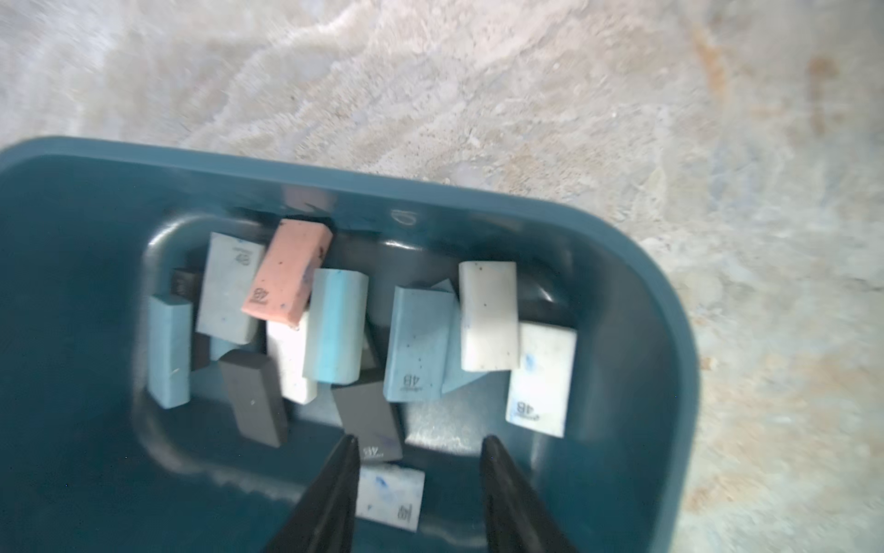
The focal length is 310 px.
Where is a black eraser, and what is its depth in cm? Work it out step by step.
Location: (369, 418)
Edge pixels: (343, 428), (395, 412)
Apparent size = √((395 − 343)² + (428 − 412)²) = 54 px
Real size ≈ 2.5 cm
Distance from the camera = focal length × real size / apparent size = 310 × 2.5 / 54 = 14.4 cm
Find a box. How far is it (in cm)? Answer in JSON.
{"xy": [670, 335], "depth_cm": 8.2}
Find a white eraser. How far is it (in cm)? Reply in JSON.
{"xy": [389, 496], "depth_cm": 15.2}
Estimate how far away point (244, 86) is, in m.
0.155
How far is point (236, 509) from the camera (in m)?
0.157
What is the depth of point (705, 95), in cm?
13.5
